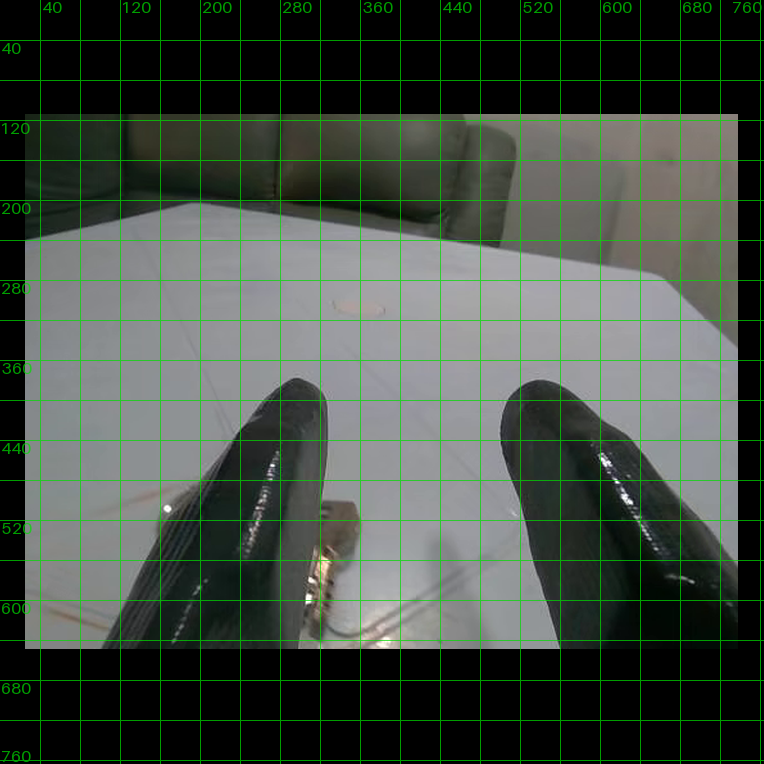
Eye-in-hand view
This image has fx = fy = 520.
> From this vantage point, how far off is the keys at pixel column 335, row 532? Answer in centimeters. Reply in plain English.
The z-distance from the camera to the keys at pixel column 335, row 532 is 21.5 cm.
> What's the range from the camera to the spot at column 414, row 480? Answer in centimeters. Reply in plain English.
Along the camera's viewing axis, the spot at column 414, row 480 is 26.3 cm out.
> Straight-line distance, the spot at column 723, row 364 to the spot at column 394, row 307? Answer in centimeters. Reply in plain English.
The direct distance between the spot at column 723, row 364 and the spot at column 394, row 307 works out to 30.7 cm.
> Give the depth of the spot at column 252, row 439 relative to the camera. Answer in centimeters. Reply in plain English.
The distance between the camera and the spot at column 252, row 439 comes out to 7.3 cm.
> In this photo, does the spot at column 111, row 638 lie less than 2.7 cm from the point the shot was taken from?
No
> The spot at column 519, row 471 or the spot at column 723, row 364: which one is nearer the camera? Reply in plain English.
In the depth comparison of the spot at column 519, row 471 and the spot at column 723, row 364, the closer one is the spot at column 519, row 471.
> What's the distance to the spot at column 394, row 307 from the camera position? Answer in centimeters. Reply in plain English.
The spot at column 394, row 307 has a depth from the camera of 50.1 cm.
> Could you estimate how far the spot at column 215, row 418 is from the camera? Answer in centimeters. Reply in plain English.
The camera is separated from the spot at column 215, row 418 by 29.4 cm.
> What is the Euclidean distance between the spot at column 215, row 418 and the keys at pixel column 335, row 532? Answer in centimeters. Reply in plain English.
Measured in 3D, the distance from the spot at column 215, row 418 to the keys at pixel column 335, row 532 is 11.6 cm.
